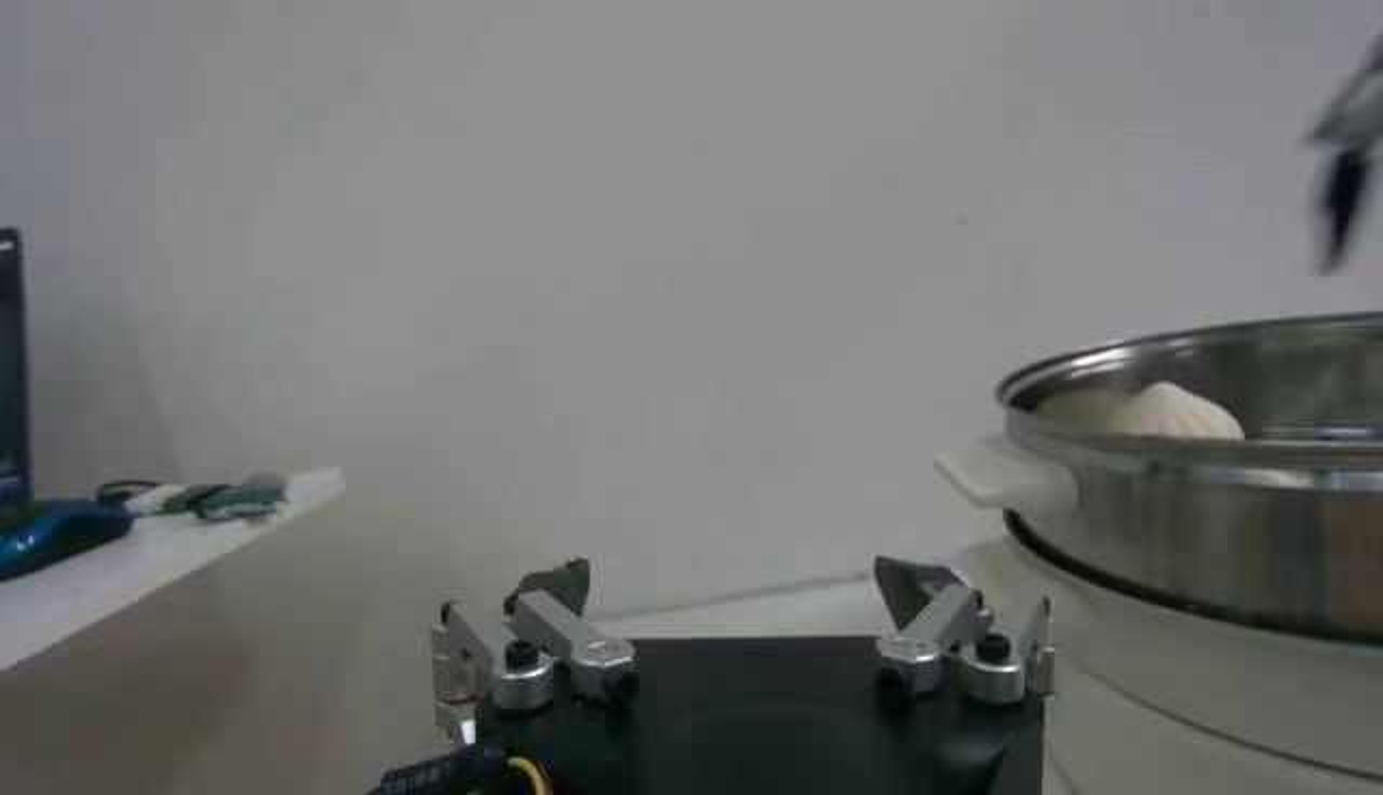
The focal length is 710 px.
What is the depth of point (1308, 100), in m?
0.607
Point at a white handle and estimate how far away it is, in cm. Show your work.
Position in the image: (1001, 476)
Edge pixels: (935, 463), (1076, 485)
Size in pixels = sqrt((1076 - 935)**2 + (485 - 463)**2) = 143 px
Physical size ~ 7.3 cm
Depth = focal length * physical size / size in pixels = 710 * 7.3 / 143 = 36.2 cm
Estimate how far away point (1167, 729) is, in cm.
30.0
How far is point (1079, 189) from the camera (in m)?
0.625
